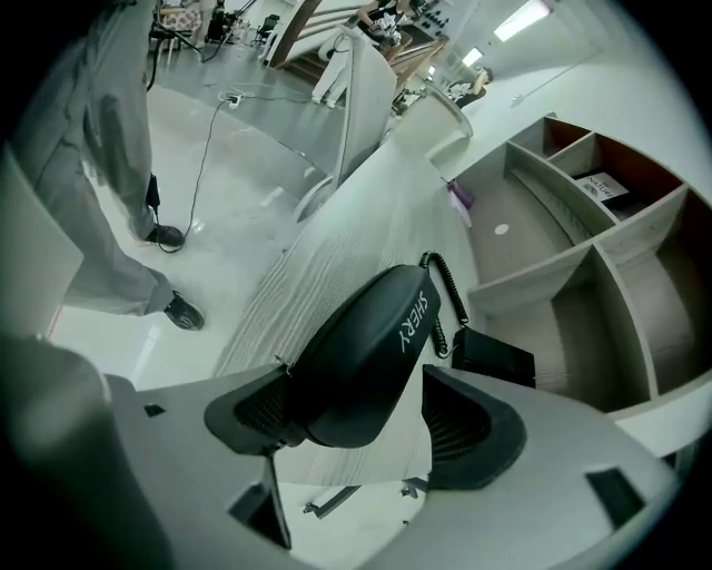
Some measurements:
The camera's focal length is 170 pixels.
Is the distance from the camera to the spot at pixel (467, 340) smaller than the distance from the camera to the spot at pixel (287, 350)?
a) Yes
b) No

b) No

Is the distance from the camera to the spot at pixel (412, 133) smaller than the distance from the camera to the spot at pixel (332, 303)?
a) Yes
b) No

b) No

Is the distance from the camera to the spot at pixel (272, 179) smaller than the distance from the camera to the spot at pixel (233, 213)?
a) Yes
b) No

b) No

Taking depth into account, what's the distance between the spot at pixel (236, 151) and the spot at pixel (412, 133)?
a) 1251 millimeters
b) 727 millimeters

a) 1251 millimeters

